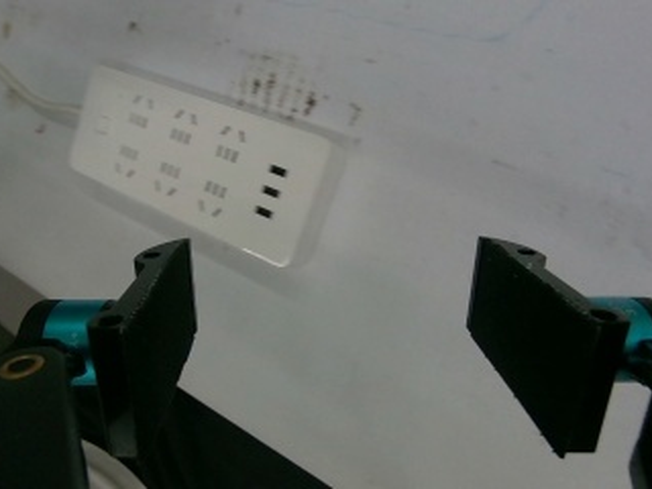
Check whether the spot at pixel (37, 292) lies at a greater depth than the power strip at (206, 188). Yes.
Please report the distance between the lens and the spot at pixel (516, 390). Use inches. 3.8 inches.
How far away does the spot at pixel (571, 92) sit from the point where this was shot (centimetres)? 25.1 centimetres.
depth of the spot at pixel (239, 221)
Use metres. 0.288 metres.
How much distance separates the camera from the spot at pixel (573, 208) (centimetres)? 25.0 centimetres.
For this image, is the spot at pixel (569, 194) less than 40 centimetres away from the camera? Yes.
